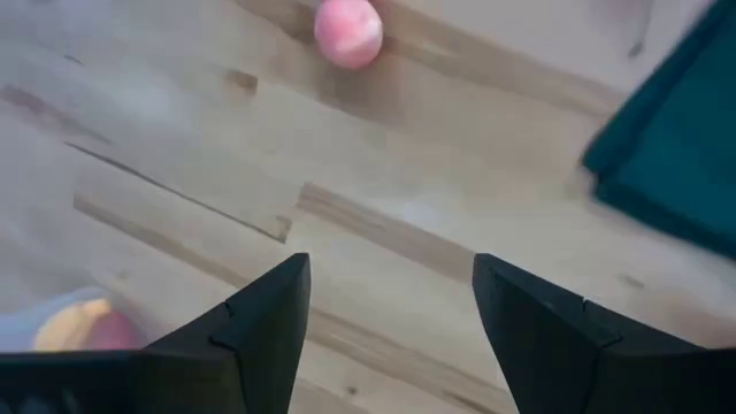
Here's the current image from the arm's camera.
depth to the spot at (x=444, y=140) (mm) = 195
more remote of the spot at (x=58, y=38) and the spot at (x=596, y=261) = spot at (x=58, y=38)
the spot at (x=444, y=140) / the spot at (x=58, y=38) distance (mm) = 246
